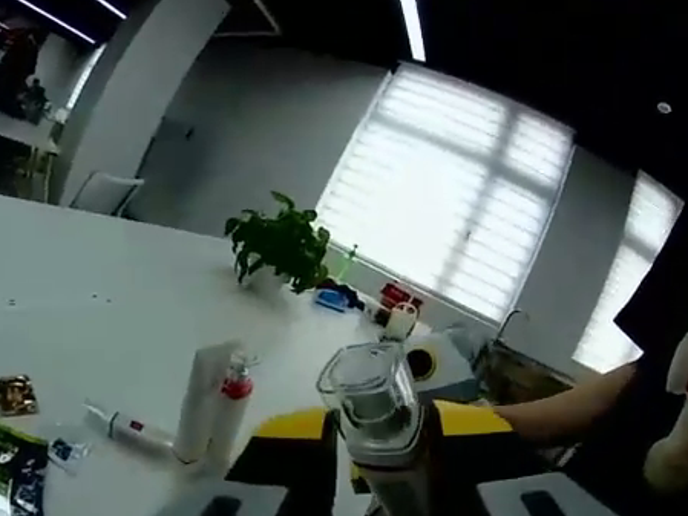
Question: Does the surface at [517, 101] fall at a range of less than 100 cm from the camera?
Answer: No.

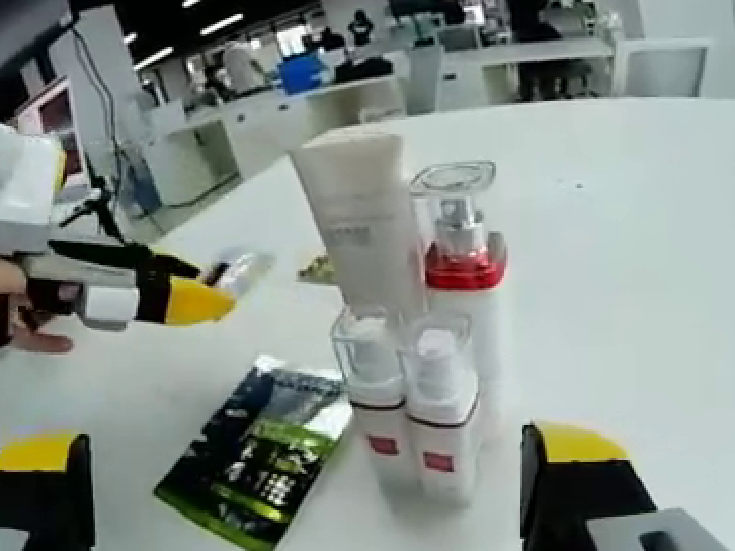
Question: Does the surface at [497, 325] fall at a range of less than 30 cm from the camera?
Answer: Yes.

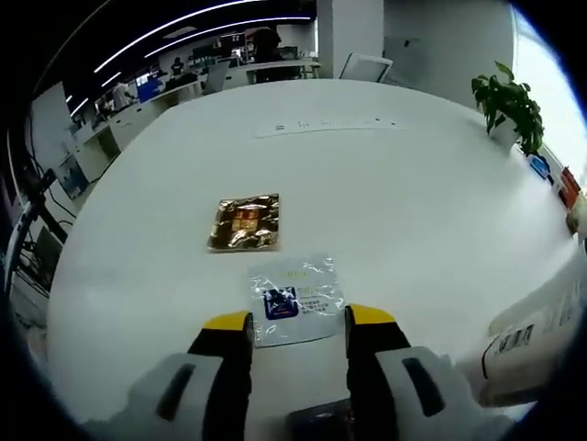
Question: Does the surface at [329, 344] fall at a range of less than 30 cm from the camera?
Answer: Yes.

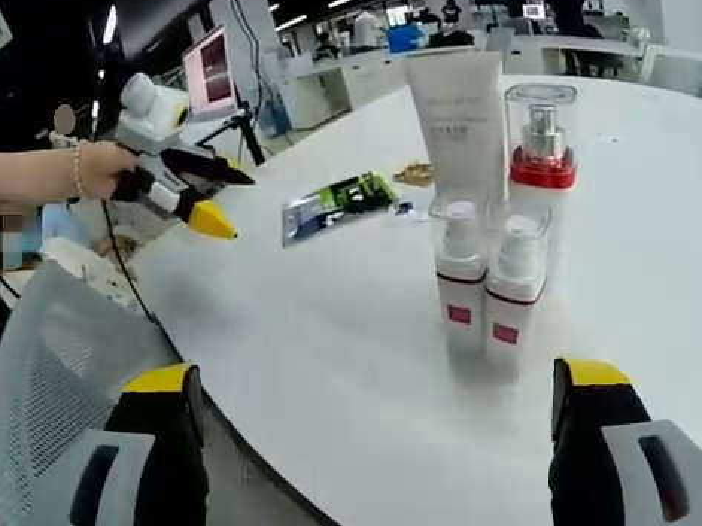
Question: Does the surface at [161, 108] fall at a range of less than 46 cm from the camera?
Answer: Yes.

